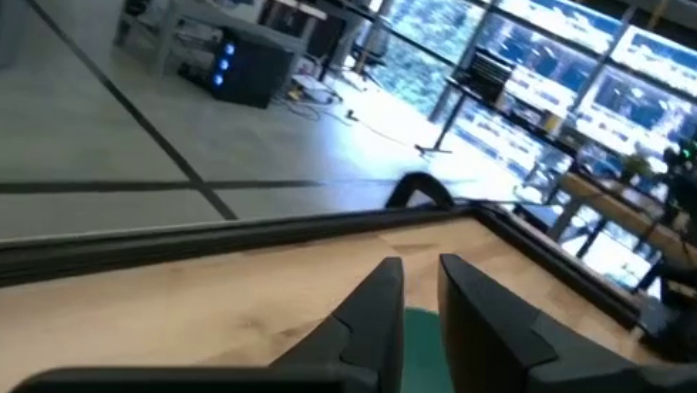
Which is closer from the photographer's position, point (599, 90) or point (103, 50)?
point (103, 50)

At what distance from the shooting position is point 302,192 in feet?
8.129

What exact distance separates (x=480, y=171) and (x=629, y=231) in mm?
2742

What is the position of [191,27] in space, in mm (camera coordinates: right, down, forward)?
(-1085, -1170, 3253)

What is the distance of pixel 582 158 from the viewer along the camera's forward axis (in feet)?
11.859

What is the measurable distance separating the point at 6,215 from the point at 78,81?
1.291 meters

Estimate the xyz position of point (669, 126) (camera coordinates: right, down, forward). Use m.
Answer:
(2.689, -0.590, 3.675)

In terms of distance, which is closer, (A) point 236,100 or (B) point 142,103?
(B) point 142,103

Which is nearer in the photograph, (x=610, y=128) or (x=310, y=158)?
(x=310, y=158)

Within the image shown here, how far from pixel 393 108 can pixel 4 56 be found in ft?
10.986

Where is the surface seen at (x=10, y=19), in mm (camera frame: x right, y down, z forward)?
(-1616, -849, 2288)

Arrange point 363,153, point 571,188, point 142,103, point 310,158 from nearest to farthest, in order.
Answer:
point 571,188, point 142,103, point 310,158, point 363,153

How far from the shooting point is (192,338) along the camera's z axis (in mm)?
312

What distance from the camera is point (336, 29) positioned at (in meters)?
3.994

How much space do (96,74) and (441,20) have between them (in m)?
3.212

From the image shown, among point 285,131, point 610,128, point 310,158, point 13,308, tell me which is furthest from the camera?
point 610,128

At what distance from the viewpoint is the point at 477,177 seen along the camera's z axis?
14.043 feet

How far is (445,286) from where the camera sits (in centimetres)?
9.4

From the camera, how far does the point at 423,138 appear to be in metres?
4.570

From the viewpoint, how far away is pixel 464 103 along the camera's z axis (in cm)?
442.2

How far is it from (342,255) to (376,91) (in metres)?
4.643

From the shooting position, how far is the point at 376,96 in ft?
16.312

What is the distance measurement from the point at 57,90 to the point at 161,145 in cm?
58.4
